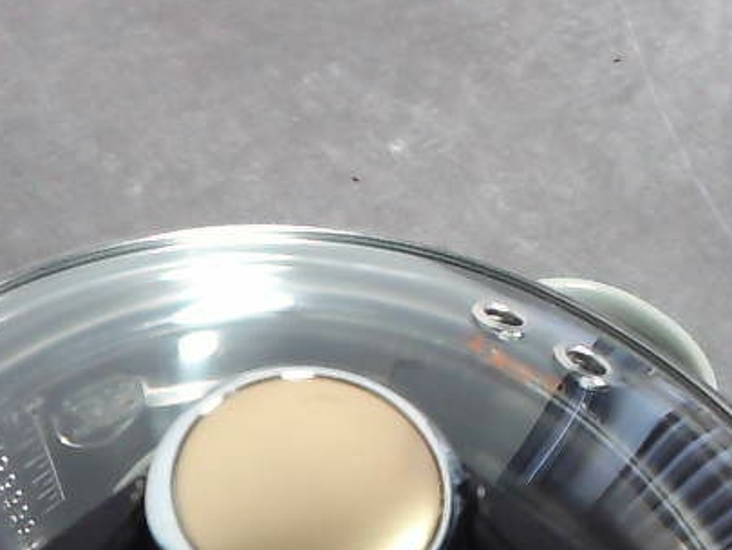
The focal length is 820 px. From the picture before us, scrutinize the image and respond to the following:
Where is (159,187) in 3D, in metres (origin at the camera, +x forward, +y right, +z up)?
(0.445, -0.112, 0.048)

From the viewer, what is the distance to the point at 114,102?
1.611 ft

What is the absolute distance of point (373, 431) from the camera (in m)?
0.110

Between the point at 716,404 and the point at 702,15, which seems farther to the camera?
the point at 702,15

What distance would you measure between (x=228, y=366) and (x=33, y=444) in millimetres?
45

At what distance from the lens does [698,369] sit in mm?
240

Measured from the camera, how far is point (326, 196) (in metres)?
0.454

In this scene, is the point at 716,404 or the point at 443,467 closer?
the point at 443,467

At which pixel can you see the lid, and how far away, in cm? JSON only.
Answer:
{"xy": [311, 346], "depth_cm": 18.6}

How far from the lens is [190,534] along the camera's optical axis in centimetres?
9.6

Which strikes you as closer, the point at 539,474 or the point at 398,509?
the point at 398,509

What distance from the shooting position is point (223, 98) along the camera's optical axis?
504mm

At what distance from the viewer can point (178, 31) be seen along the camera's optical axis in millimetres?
550

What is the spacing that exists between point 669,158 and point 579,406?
0.368 m

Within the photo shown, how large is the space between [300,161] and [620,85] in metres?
0.222

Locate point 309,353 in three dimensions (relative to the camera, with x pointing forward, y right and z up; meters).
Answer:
(0.185, -0.013, -0.018)

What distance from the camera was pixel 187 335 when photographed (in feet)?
0.608

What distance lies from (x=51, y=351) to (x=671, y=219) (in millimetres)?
376
